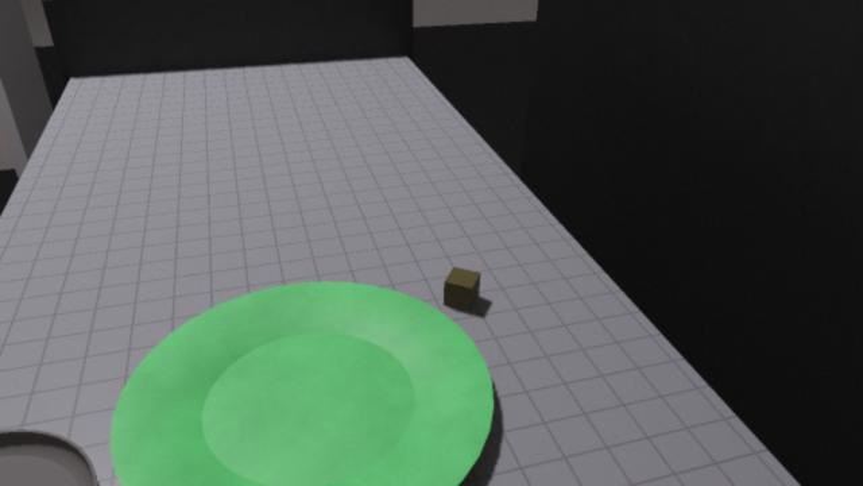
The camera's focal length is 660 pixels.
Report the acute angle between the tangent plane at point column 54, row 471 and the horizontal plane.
1°
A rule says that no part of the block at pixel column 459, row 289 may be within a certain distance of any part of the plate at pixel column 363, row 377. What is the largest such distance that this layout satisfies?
2.3 centimeters
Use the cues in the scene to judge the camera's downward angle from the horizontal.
32°
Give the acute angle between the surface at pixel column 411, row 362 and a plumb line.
72°
